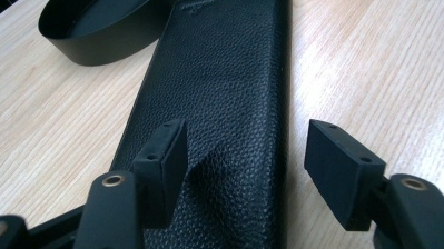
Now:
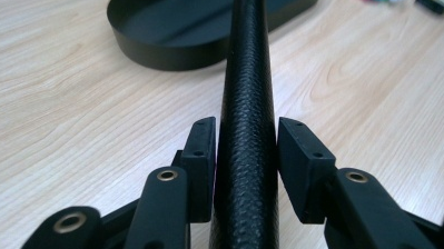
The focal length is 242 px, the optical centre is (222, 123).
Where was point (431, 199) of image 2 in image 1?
out of view
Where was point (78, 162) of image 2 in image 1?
[26, 186]
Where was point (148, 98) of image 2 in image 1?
[93, 97]
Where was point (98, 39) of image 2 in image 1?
[50, 56]
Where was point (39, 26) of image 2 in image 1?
[1, 64]
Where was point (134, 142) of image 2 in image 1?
[78, 149]
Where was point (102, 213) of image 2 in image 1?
hidden
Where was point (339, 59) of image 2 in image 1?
out of view
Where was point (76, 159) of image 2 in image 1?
[24, 183]
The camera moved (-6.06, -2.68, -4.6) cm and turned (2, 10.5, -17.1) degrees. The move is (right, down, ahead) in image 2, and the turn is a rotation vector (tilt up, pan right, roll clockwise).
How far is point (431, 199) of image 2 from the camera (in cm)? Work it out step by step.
Match in image 1: out of view, so can't triangulate
Estimated depth: about 16.9 cm
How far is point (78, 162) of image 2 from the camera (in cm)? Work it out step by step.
Match in image 1: (26, 186)
Lens distortion: small
Without the rotation = (26, 186) rotated by (-2, -10.5, 17.1) degrees = (-77, 128)
Disparity in x = -77 - 78 = -155 px
Pixels from centre = -77 - 222 = -299 px
Depth = (focal length * move right - pixels from centre * move ahead) / disparity = (242 * (-6.06) - (-299) * (-4.6)) / (-155) = (-1466.52 - 1375.4) / (-155) = -2841.92 / (-155) = 18.3 cm
